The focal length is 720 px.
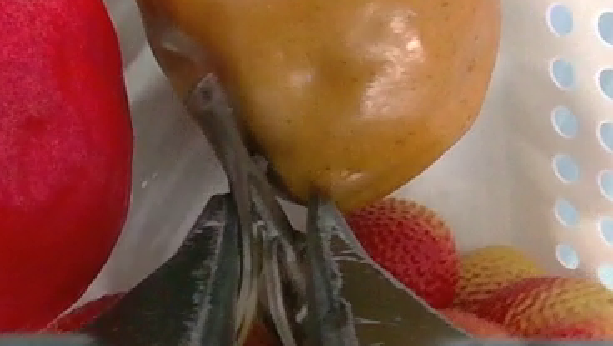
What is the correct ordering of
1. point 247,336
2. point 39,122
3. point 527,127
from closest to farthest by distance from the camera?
1. point 39,122
2. point 247,336
3. point 527,127

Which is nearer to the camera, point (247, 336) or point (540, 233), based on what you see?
point (247, 336)

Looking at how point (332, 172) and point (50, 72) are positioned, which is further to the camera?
point (332, 172)

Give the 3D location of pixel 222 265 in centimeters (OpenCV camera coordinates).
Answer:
(-1.3, 1.3, 10.7)

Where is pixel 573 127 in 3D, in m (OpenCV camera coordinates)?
(0.073, -0.013, 0.198)

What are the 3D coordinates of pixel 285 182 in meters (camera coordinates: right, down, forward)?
(-0.004, 0.001, 0.124)

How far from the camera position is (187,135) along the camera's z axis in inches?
6.87

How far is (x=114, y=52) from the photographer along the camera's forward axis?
111 mm

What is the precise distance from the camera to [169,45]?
0.408ft

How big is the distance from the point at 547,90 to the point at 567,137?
14 mm

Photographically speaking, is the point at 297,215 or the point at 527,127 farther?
the point at 527,127

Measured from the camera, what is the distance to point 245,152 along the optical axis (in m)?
0.121

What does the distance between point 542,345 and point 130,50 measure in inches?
5.51

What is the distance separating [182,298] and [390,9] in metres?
0.054

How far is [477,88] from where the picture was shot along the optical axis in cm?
13.4

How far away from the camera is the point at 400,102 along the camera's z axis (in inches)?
4.62

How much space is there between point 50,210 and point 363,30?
0.053 m

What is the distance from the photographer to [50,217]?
0.099m

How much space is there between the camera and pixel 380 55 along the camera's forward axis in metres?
0.113

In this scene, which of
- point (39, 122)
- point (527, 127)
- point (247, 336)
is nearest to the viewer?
point (39, 122)

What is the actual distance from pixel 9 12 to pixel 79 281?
0.042 metres

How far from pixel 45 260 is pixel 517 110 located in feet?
0.501

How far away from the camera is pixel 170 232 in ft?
0.593
